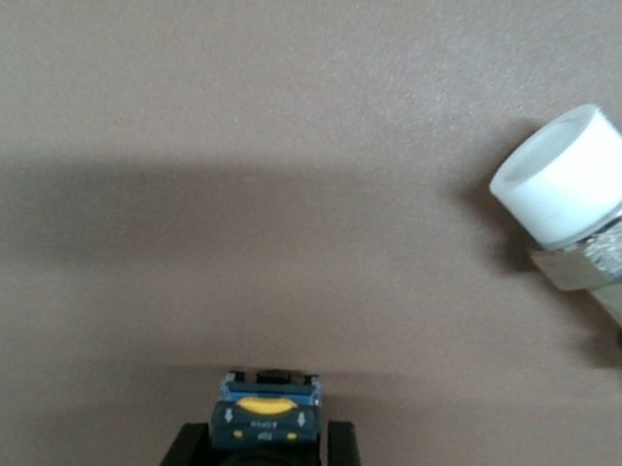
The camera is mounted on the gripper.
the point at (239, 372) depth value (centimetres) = 17.6
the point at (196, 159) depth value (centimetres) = 16.9
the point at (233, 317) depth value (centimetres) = 17.6
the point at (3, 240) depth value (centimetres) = 17.1
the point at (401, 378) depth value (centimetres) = 17.9
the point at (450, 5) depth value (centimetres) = 16.3
